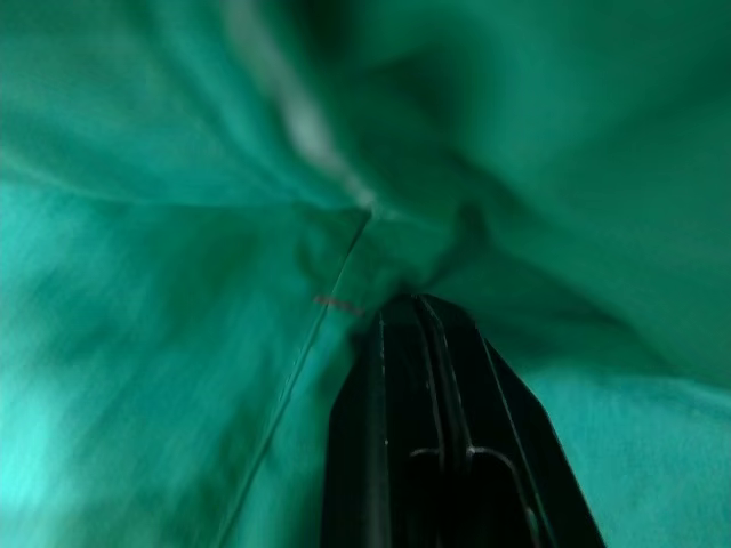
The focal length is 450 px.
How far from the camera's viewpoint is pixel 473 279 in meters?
0.088

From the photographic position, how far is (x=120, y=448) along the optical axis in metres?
0.072

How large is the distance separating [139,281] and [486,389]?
0.194 ft

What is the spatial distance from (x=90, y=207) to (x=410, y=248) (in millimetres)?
57

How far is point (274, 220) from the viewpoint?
0.282ft

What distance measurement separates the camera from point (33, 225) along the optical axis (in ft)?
0.240

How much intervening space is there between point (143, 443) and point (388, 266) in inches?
2.06

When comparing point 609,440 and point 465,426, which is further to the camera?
point 609,440

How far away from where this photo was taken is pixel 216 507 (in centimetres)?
7.4

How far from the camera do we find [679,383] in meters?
0.091

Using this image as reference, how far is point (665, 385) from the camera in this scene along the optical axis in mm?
92

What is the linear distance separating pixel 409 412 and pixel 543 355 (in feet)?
0.138

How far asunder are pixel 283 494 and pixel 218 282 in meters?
0.039

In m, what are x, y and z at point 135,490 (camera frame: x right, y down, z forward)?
(-0.037, 0.035, 0.071)

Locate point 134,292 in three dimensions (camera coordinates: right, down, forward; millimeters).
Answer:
(-39, 3, 76)

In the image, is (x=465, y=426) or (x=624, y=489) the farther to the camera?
(x=624, y=489)

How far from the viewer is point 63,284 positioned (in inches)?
2.87

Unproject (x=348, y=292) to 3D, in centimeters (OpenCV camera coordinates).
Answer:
(-0.3, 0.4, 8.7)

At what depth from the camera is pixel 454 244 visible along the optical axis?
0.282 feet

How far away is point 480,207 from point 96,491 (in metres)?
0.079
